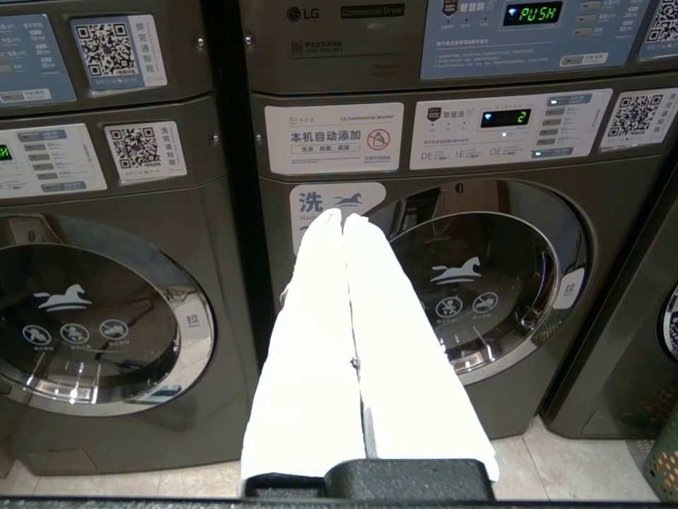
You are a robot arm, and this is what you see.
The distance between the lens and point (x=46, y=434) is 1.053 m.
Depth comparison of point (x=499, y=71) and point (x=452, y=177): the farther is point (x=452, y=177).
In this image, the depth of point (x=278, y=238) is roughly 0.784 m.
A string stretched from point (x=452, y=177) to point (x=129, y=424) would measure 0.911 m.
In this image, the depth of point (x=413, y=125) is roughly 0.662 m.
